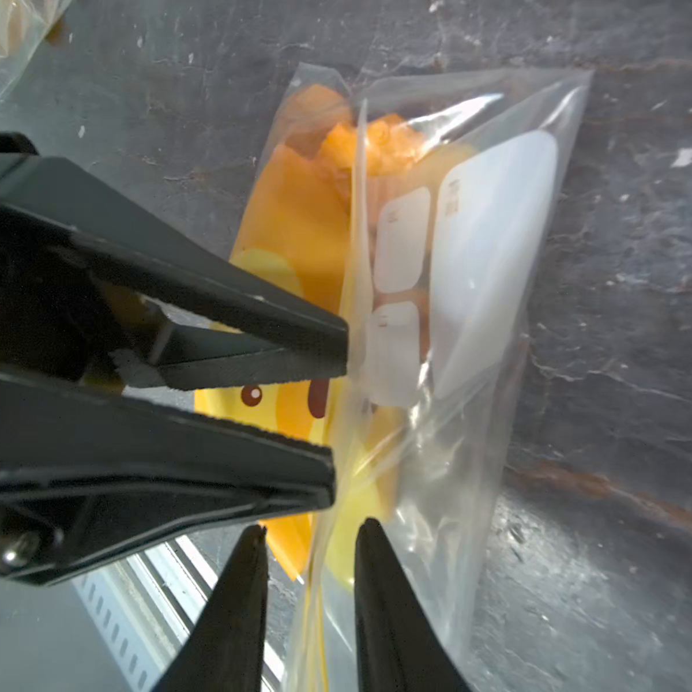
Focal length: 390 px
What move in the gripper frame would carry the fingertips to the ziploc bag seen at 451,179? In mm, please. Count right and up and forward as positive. (48, 73, 76)
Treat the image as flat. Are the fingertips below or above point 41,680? above
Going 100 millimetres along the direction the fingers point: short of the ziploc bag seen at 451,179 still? no
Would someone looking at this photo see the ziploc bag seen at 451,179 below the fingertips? no
